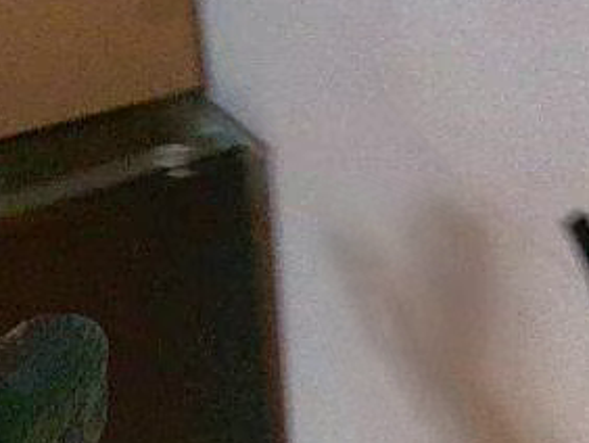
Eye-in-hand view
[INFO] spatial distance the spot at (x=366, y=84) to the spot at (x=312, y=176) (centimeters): 10.9
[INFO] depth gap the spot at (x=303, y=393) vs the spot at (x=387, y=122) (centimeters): 25.7
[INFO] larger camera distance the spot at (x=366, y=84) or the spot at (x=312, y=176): spot at (x=312, y=176)
